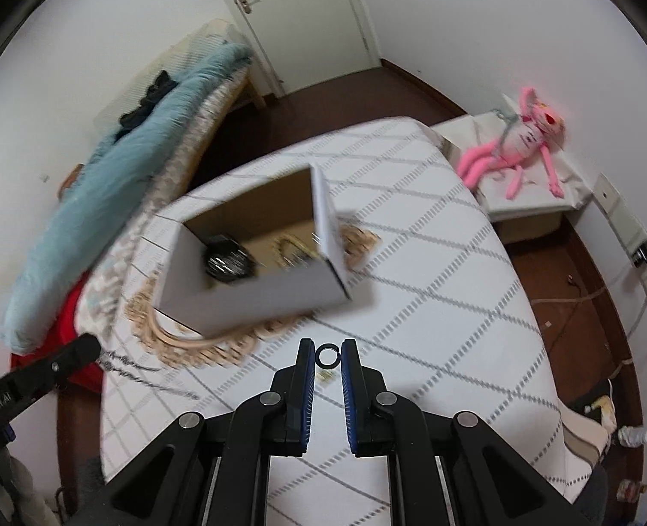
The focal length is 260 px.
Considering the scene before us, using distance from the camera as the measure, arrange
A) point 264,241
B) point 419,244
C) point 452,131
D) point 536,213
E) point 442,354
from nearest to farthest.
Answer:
point 442,354 → point 419,244 → point 264,241 → point 536,213 → point 452,131

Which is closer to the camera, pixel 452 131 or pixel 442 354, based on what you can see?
pixel 442 354

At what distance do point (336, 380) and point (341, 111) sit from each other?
62.21 inches

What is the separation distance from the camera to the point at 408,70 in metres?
1.377

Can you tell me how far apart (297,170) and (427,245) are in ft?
0.484

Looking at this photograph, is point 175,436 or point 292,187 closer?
point 175,436

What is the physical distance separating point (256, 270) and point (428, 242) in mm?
186

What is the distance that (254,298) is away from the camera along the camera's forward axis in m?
0.215

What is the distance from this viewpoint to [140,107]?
3.570 ft

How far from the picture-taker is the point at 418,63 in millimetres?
1159

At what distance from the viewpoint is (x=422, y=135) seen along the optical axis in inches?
13.24

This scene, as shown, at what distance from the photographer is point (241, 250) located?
29.5 centimetres

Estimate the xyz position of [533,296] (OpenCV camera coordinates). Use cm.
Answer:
(56.5, 8.0, 54.4)

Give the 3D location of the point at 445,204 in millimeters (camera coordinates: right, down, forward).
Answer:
(131, -65, 258)

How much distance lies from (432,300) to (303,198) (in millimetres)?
169

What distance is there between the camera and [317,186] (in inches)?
8.81

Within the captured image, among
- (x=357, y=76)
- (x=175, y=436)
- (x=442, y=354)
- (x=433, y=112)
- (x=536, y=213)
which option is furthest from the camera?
(x=357, y=76)

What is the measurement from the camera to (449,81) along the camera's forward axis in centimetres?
94.0

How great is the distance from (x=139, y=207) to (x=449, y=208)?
669 millimetres

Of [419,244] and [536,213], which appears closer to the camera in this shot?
[419,244]

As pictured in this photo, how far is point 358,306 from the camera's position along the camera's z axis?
230 millimetres

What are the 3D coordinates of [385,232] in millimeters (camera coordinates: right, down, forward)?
(63, -32, 265)

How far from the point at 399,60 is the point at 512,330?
1.977m
